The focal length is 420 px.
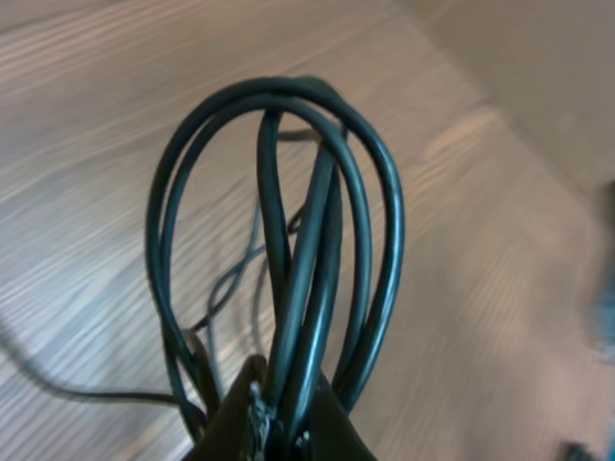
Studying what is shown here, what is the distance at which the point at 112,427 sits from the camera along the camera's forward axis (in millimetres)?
309

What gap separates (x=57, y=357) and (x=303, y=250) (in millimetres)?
316

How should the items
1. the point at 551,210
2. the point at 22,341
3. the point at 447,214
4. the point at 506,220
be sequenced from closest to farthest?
the point at 22,341
the point at 447,214
the point at 506,220
the point at 551,210

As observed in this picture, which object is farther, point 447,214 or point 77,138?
point 447,214

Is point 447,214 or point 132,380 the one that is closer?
point 132,380

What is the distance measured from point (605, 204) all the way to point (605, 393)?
320 millimetres

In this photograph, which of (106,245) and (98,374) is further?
(106,245)

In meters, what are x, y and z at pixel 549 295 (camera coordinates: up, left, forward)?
(-0.092, -0.341, 0.600)

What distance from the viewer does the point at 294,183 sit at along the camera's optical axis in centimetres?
47.8

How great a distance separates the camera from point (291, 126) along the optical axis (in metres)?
0.518

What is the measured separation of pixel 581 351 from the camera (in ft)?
1.918

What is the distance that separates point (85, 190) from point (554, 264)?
63.5 centimetres

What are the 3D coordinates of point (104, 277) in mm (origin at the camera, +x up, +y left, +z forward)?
(-40, 174, 348)

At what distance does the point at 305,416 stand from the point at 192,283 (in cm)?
33.0

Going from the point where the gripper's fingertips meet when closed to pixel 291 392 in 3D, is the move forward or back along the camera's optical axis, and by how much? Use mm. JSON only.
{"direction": "back", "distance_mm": 22}

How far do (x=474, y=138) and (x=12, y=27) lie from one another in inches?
24.61

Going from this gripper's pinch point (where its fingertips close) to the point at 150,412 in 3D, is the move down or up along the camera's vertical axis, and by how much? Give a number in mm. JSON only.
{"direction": "down", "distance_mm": 111}

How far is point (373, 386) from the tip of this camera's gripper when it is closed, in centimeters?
35.6

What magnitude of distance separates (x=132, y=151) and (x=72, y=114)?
2.58 inches

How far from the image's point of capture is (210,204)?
0.420 metres

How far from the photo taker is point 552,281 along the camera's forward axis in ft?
2.025

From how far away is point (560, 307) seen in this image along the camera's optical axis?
1.971ft

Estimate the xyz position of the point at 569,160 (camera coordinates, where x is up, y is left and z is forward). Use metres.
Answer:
(0.118, -0.441, 0.715)

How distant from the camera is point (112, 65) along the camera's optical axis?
431 mm

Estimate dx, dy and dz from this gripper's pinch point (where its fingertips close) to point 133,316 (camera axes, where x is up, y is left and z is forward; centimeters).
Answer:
(-3.9, 14.3, 25.2)

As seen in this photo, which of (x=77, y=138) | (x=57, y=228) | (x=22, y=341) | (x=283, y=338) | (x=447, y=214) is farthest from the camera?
(x=447, y=214)

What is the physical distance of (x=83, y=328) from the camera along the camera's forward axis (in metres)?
0.326
